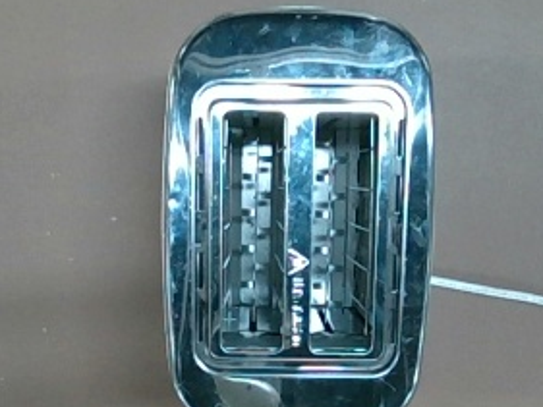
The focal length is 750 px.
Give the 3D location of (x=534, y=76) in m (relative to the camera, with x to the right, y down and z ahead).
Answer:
(0.206, -0.099, 0.606)

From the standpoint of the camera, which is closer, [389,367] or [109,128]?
[389,367]

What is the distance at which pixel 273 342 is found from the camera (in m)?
0.45

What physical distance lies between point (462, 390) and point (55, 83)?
0.42 m

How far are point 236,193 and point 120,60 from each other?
19.7 centimetres

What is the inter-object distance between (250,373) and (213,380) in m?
0.02

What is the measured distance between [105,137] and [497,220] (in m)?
0.32

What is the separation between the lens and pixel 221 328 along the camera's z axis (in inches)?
17.13

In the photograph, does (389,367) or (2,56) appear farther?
(2,56)

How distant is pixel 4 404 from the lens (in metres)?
0.61

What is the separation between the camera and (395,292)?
0.43 metres

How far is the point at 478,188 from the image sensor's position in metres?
0.61

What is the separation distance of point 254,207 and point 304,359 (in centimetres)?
10.7

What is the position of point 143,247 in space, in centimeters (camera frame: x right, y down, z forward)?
(-10.4, 3.7, 60.7)

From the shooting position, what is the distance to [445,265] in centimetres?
61.1

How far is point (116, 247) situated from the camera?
607mm

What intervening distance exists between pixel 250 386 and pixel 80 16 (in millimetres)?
335

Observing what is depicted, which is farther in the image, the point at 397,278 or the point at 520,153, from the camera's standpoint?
the point at 520,153

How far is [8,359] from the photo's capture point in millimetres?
609

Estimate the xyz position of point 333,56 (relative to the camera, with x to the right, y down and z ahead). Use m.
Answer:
(0.033, -0.079, 0.421)

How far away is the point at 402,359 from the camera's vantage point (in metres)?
0.43
